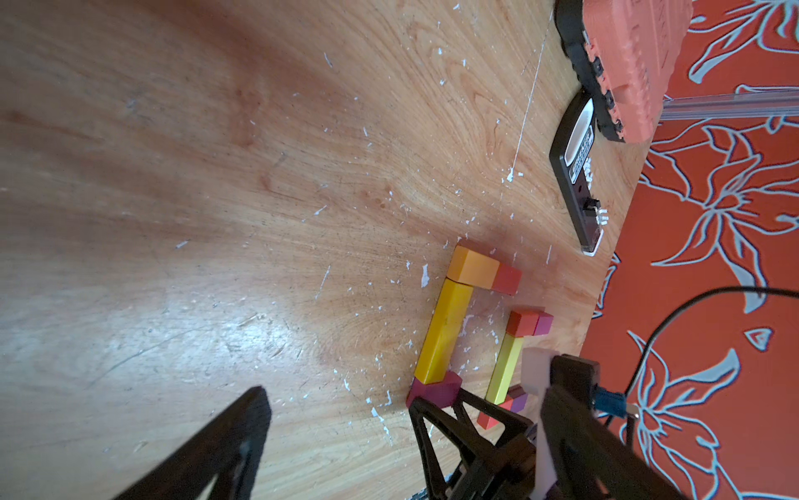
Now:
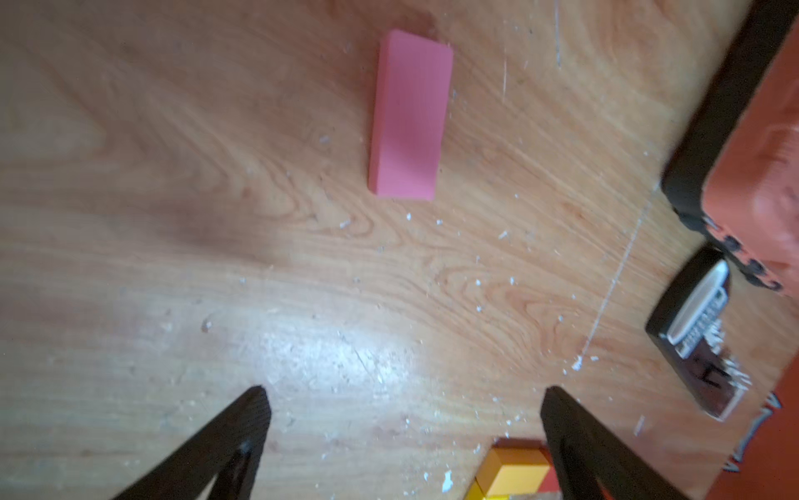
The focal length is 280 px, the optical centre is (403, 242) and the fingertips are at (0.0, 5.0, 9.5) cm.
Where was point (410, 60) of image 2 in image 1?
out of view
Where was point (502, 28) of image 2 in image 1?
out of view
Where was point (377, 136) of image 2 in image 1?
out of view
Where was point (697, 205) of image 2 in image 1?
[579, 16]
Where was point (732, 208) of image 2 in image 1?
[600, 11]
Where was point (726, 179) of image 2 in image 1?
out of view
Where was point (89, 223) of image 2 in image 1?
out of view
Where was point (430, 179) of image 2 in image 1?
out of view
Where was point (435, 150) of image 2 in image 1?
out of view
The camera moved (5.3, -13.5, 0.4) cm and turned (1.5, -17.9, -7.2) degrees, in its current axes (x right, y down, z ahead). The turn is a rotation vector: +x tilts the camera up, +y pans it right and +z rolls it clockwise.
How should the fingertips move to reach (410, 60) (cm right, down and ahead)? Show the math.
In image 1: out of view, so can't triangulate
Depth ≈ 11.2 cm
Right of the camera ≈ 0.3 cm
Down from the camera ≈ -6.8 cm
Offset = (right, down, depth) − fingertips = (0.3, -6.8, 11.2) − (0.0, 5.0, 9.5) = (0.3, -11.8, 1.7) cm
Would closing now pinch that exact spot? no
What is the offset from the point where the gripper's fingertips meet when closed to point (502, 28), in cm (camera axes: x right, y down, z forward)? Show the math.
In image 1: out of view, so can't triangulate
Depth ≈ 13.7 cm
Right of the camera ≈ 4.8 cm
Down from the camera ≈ -9.8 cm
Offset = (right, down, depth) − fingertips = (4.8, -9.8, 13.7) − (0.0, 5.0, 9.5) = (4.8, -14.8, 4.2) cm
Would closing now pinch that exact spot? no
